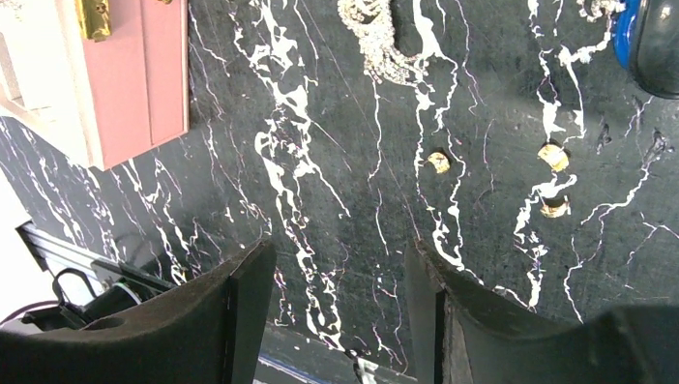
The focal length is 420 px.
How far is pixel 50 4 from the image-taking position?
0.232 meters

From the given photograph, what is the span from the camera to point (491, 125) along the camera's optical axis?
0.705ft

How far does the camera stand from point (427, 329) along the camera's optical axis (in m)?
0.101

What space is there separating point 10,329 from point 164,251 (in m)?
0.184

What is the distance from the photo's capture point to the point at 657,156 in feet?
0.591

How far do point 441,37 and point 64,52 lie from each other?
21.0 cm

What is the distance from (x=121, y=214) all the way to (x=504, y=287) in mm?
443

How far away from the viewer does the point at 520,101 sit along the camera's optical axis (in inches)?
7.94

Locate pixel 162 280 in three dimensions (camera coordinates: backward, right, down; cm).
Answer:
(-53.7, -22.3, 11.1)

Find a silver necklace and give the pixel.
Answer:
(379, 15)

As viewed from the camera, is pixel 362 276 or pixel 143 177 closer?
pixel 362 276

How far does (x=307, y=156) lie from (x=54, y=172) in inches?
17.08

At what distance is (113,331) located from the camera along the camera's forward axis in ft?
0.224

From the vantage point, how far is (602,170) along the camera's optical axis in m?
0.195

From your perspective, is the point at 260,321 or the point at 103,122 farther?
the point at 103,122

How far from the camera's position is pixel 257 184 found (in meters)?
0.343

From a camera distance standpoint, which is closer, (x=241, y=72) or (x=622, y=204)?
(x=622, y=204)

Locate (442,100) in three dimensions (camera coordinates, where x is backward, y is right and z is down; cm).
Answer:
(-22.4, 5.5, -4.9)
